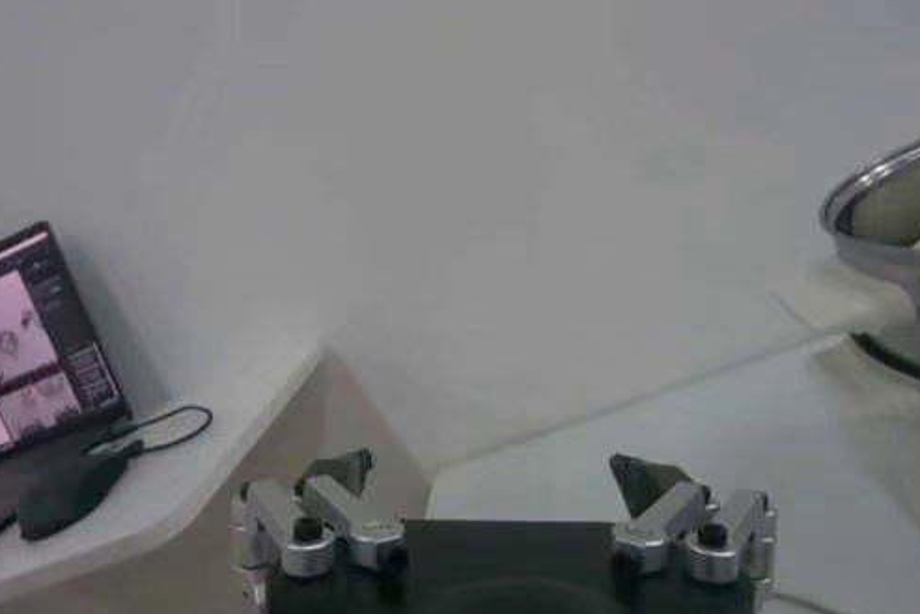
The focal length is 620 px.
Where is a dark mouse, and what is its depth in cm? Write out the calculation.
Position in the image: (66, 497)
Endpoints: (19, 524), (140, 453)
Size in the image = √((140 − 19)² + (524 − 453)²) = 140 px
Physical size ≈ 11.5 cm
Distance = focal length × physical size / size in the image = 620 × 11.5 / 140 = 50.9 cm
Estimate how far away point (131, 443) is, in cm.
60.8
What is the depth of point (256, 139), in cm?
66.5
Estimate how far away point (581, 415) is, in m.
0.72
